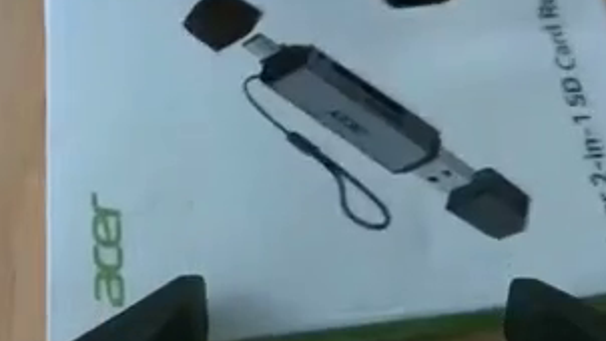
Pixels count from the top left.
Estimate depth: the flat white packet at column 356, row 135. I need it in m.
Its depth is about 0.122 m.
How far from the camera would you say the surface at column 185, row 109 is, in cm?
Looks like 12.5 cm.
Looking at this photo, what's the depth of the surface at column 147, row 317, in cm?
Depth: 8.6 cm.
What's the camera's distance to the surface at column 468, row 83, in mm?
129 mm from the camera.
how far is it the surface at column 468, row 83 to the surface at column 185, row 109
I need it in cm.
That's roughly 5.6 cm.
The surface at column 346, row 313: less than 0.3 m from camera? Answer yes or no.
Yes.
